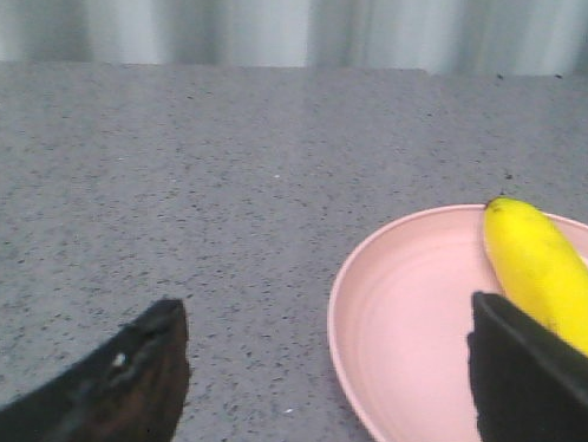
camera to the point at x=111, y=246 distance pls
Report lengths in inches. -> Depth: 14.4 inches.
camera to the point at x=226, y=430 distance pls
Report lengths in inches. -> Depth: 10.6 inches.
camera to the point at x=82, y=184 distance pls
Report lengths in inches. -> Depth: 16.4 inches.
camera to the point at x=466, y=231 distance pls
Report lengths in inches. -> Depth: 14.1 inches.
camera to the point at x=65, y=210 distance pls
Report lengths in inches. -> Depth: 15.4 inches.
